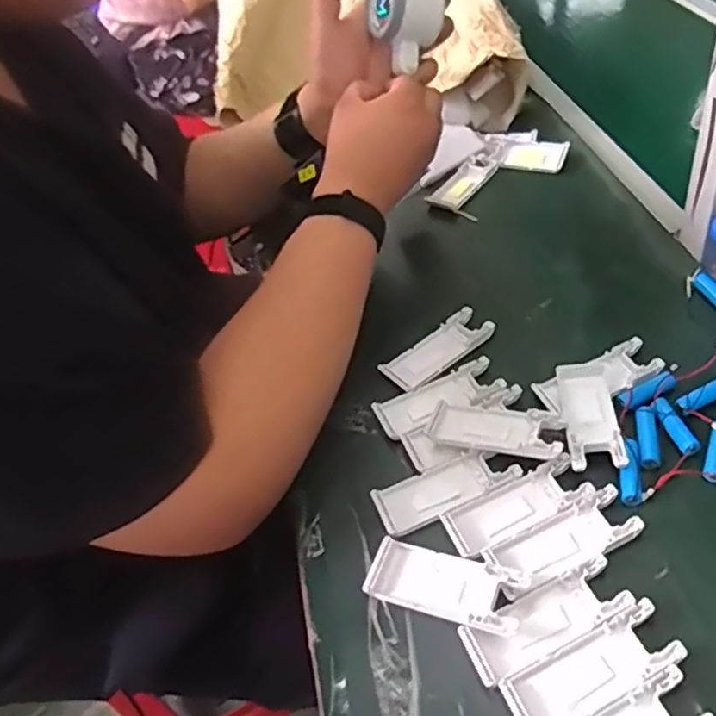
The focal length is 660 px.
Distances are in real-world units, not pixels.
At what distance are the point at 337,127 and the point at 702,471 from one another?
40.1 cm

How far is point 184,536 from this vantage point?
459 millimetres

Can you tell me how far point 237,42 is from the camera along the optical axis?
79.0 cm

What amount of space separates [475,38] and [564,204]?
0.253 meters

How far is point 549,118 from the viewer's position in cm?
85.8

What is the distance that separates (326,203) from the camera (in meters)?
0.550

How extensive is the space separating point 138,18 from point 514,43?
3.312 feet

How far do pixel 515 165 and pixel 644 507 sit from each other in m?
0.464

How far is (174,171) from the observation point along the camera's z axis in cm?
72.0

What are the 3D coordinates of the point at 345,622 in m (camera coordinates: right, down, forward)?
(-0.005, 0.172, 0.430)

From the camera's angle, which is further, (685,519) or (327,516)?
(327,516)

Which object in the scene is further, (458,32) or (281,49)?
(281,49)

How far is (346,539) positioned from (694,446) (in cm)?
25.9

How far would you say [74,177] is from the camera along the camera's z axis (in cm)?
50.9

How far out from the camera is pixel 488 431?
19.30 inches

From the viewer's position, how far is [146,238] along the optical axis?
595 mm

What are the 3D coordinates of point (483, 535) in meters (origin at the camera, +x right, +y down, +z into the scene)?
(0.089, 0.124, 0.447)

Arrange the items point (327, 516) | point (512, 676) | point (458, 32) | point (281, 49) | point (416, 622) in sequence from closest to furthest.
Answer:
point (512, 676) → point (416, 622) → point (327, 516) → point (458, 32) → point (281, 49)

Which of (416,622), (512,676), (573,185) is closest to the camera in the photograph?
(512,676)

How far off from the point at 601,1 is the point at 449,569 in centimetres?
238.7

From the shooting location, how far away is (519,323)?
578mm

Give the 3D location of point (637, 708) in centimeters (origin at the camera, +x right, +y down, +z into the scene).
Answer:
(15.8, 19.9, 34.8)

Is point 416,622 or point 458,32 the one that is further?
point 458,32
